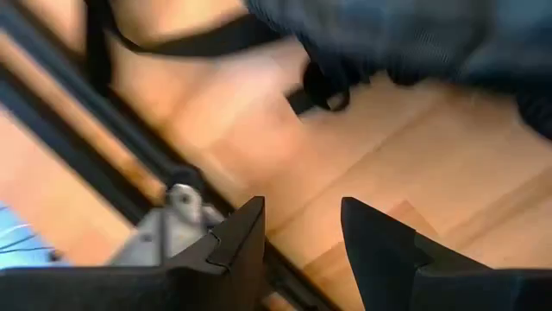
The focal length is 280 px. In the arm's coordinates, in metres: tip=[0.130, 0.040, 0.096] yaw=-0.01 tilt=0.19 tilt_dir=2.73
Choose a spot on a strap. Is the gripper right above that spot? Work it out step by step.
Strap: pixel (186, 39)
Spot straight below the gripper: (317, 145)
Gap right in the picture ≈ -0.095 m
Gap up in the picture ≈ 0.077 m
Picture right, in the arm's axes = (cos(yaw), sin(yaw)) = (cos(-0.01), sin(-0.01)) = (1.000, -0.010)
Picture up, in the arm's axes = (-sin(yaw), cos(yaw)) = (0.010, 1.000)
Move = gap right × picture right + gap up × picture up = -0.095 × (1.000, -0.010) + 0.077 × (0.010, 1.000) = (-0.094, 0.078) m
New position = tip + move = (0.130, 0.040) + (-0.094, 0.078) = (0.036, 0.118) m
Distance to move = √((-0.094)² + 0.078²) = 0.122 m
Lined up (within 0.02 m)? 0.122 ≥ 0.02, so no
